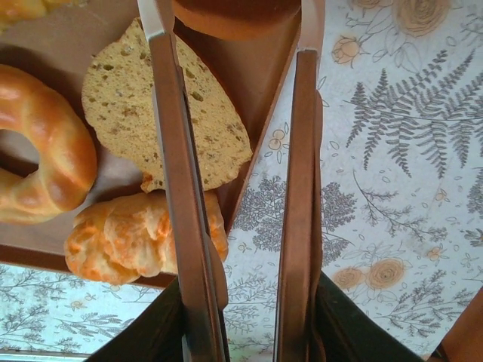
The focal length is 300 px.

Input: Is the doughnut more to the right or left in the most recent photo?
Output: left
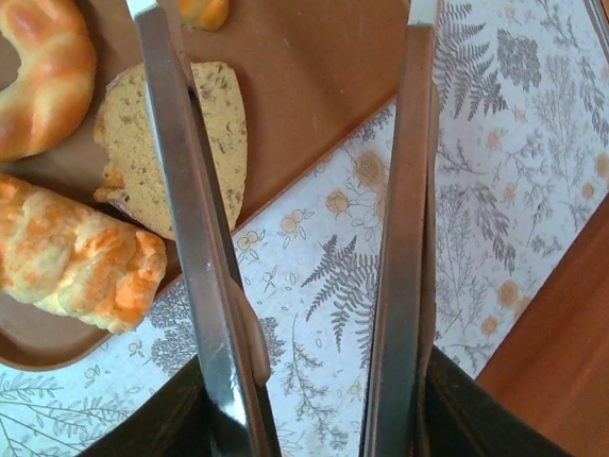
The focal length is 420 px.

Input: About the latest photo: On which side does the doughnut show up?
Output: left
